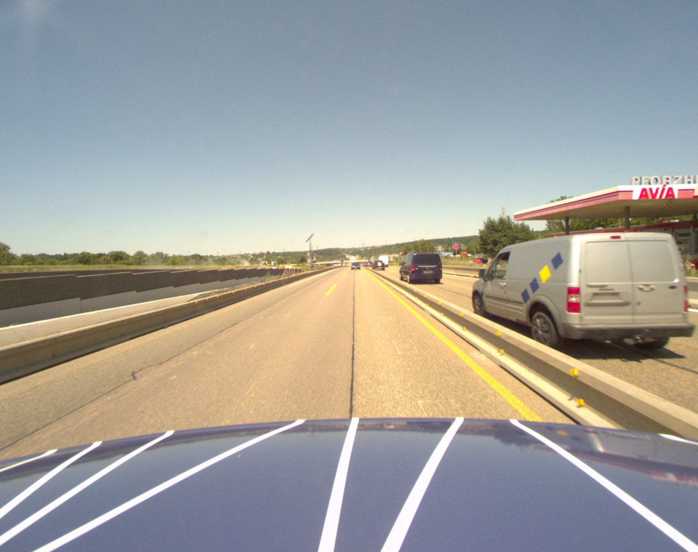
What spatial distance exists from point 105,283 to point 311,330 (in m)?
51.2

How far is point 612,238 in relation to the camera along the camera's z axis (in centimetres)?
3488

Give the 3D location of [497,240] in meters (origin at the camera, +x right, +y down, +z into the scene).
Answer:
(28.20, -6.71, 57.67)

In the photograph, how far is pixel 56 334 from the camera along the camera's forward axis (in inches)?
914

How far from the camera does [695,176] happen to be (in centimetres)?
1759

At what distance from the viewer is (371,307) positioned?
415 inches

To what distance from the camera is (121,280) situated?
48.4 m

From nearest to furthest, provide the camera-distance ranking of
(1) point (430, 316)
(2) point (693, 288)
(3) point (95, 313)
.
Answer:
(2) point (693, 288) < (1) point (430, 316) < (3) point (95, 313)

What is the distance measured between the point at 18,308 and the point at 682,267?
4977 cm

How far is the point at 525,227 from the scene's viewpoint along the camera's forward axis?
58.2 m

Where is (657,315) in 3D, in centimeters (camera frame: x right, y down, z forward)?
(332, 42, 326)

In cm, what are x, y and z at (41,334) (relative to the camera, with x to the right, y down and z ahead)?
(-2259, 429, 2340)

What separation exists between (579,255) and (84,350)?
28.4ft

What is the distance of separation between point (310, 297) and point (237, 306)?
127 inches

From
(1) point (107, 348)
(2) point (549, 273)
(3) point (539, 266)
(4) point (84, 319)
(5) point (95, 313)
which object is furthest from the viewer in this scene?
(5) point (95, 313)

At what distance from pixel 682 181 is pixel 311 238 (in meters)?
41.4

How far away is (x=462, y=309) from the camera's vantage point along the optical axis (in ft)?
31.6

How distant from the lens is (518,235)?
5654cm

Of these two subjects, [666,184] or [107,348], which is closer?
[107,348]

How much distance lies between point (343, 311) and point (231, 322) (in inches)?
133

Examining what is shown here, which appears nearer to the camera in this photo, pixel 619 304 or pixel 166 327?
pixel 619 304

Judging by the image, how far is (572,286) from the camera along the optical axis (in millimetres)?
4180

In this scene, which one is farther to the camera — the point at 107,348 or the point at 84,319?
the point at 84,319
